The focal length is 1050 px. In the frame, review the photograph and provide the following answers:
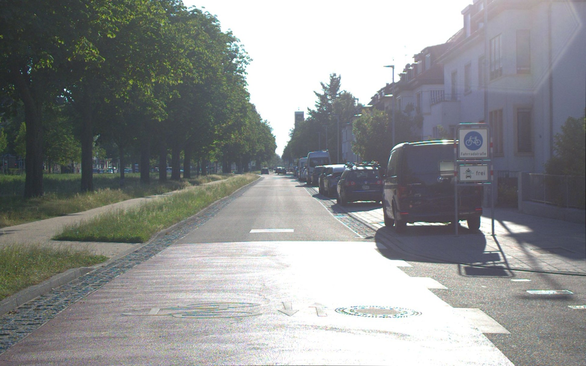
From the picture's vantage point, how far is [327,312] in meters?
9.98

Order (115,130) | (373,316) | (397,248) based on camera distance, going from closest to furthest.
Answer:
1. (373,316)
2. (397,248)
3. (115,130)

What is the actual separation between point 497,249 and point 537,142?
75.4 ft

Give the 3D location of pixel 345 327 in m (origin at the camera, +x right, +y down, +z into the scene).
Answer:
(0.48, 1.31, 9.30)

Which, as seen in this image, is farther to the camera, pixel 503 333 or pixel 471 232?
pixel 471 232

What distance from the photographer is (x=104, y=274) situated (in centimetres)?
1434

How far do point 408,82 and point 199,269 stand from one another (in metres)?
62.2

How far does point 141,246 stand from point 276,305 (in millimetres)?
9631

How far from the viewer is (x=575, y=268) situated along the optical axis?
15188 mm

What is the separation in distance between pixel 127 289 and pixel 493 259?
6.78 m

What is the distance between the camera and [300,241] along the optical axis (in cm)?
2012

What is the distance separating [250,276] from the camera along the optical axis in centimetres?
1341

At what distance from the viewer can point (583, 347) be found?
28.1ft

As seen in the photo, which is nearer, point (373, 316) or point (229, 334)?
point (229, 334)

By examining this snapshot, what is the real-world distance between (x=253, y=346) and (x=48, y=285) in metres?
4.52

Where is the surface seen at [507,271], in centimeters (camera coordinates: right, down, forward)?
(315, 134, 1527)

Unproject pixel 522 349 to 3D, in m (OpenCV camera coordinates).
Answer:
(1.85, 1.36, 8.38)

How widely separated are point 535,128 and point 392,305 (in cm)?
3429

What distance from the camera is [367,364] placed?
25.3 ft

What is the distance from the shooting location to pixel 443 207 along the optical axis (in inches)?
838

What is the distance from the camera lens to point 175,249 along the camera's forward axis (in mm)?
18798

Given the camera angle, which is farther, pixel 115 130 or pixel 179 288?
pixel 115 130

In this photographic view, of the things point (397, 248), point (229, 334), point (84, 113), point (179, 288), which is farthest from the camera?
point (84, 113)
